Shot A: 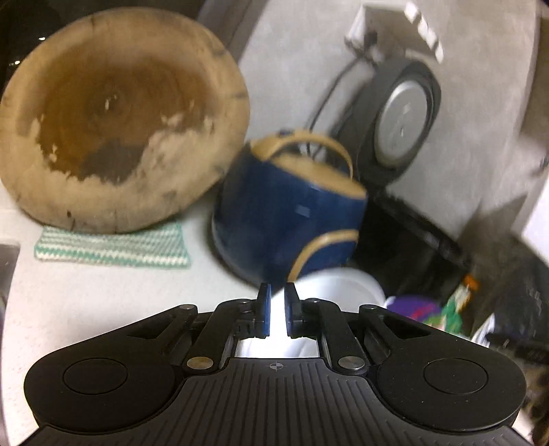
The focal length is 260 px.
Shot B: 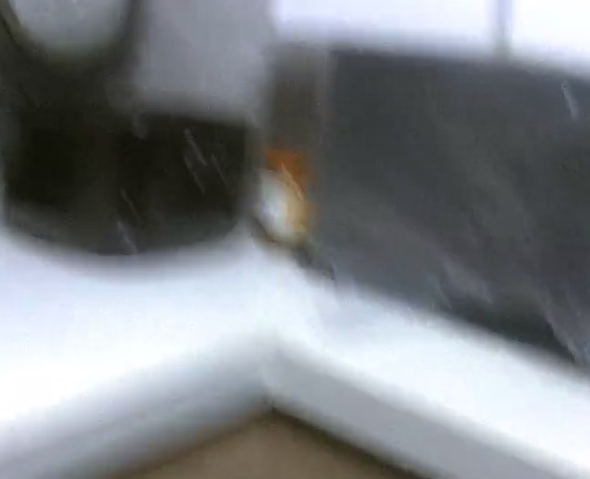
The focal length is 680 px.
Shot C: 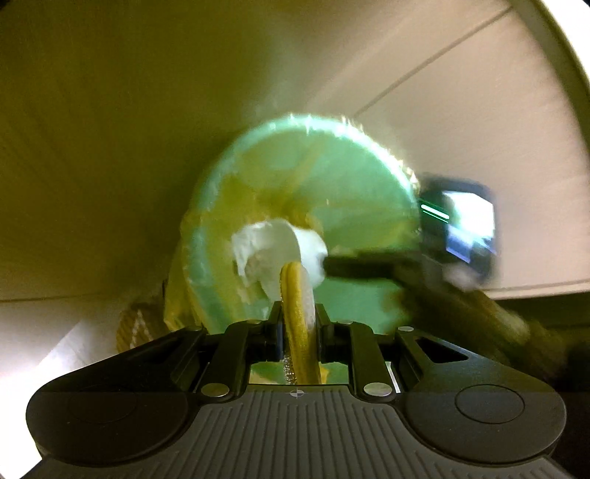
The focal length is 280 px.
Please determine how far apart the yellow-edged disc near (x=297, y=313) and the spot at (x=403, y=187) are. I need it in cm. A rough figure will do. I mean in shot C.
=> 30
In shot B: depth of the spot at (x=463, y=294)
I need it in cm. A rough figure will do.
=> 64
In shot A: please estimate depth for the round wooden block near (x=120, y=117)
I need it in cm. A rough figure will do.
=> 27
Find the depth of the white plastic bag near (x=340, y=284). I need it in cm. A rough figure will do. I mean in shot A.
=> 20
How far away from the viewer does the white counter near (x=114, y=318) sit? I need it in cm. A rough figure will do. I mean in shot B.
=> 62
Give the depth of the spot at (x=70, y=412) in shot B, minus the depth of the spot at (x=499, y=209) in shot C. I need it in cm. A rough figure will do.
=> 17
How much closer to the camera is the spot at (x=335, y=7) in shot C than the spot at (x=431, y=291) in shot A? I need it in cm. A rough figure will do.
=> 24
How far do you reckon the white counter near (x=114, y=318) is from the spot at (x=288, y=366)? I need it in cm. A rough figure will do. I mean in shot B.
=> 17
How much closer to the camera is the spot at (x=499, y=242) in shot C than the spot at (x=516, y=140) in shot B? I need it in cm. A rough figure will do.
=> 27
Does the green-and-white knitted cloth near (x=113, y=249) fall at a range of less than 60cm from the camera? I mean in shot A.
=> Yes
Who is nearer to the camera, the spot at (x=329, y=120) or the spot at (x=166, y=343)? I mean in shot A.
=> spot at (x=166, y=343)
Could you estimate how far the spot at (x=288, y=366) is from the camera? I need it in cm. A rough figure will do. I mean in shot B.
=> 58
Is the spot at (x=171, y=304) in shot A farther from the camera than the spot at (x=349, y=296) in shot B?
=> No
